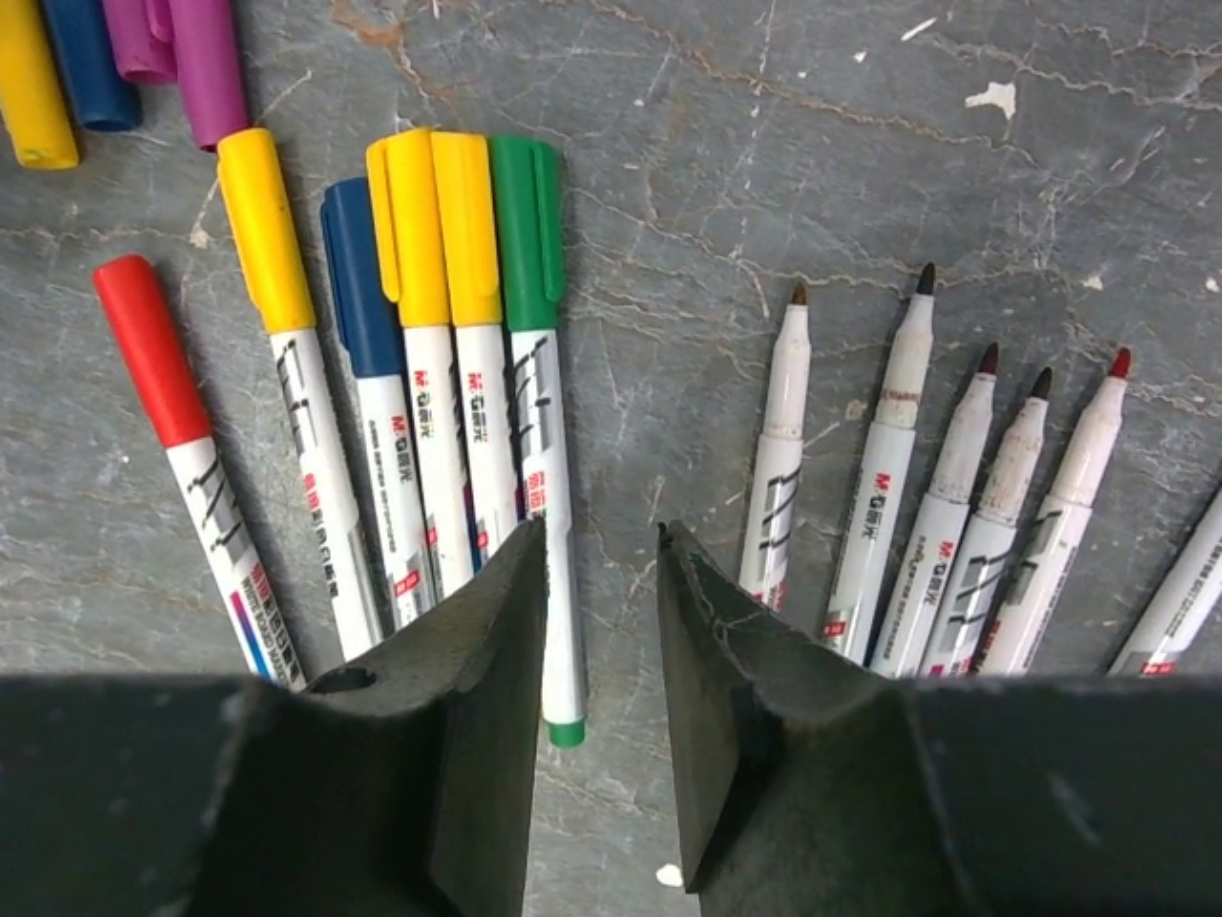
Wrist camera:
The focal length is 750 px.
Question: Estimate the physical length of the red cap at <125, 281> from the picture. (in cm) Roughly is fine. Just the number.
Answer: 4

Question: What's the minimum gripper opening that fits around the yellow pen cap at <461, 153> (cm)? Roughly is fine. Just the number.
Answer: 1

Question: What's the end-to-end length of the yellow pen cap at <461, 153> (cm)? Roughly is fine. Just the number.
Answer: 4

